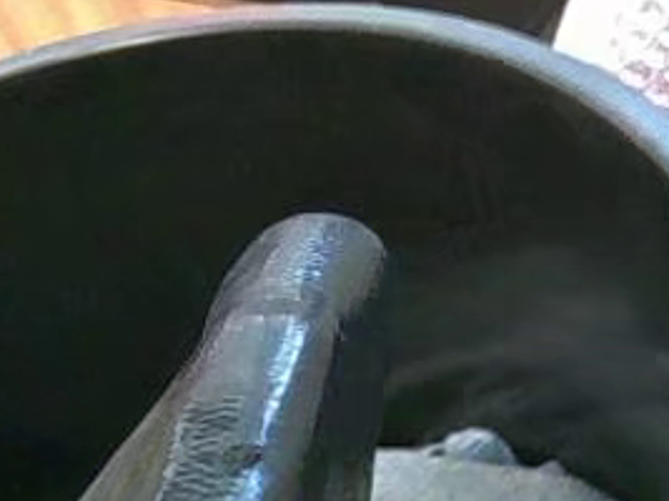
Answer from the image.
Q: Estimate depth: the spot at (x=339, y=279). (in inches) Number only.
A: 3.3
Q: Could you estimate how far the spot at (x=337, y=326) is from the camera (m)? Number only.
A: 0.078
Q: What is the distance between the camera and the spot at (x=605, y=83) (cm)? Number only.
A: 18.1
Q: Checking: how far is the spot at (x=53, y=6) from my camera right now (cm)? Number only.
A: 84.8
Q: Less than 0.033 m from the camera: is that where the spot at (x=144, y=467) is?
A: No.
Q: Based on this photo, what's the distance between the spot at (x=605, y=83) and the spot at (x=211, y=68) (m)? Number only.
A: 0.113
